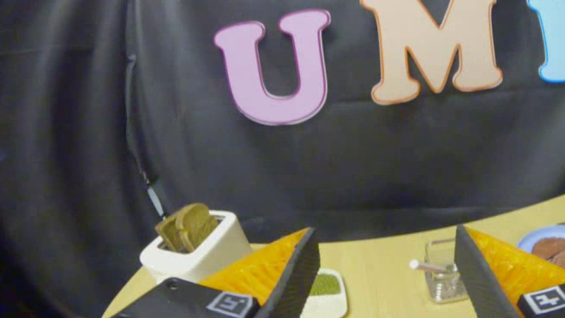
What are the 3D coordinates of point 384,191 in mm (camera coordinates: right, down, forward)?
(246, 96, 660)

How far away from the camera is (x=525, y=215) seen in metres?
0.449

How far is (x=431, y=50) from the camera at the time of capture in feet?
1.733

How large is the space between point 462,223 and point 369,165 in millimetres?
324

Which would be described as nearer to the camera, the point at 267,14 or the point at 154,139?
the point at 267,14

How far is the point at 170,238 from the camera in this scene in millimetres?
408

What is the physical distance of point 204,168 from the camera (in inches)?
29.89

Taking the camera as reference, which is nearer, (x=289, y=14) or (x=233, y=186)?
(x=289, y=14)

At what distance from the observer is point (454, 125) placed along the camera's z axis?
567 millimetres

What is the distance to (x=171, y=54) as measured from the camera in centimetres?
68.1

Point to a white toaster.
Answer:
(224, 246)

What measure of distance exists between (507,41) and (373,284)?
710 mm

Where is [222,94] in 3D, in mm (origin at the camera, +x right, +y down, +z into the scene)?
(-158, -172, 682)

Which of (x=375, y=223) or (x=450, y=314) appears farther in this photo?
(x=375, y=223)

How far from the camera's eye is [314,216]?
72.8cm

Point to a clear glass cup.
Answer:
(443, 272)

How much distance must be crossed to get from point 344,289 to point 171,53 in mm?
732

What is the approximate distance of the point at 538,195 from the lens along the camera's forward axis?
552mm

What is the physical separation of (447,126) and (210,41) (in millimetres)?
640
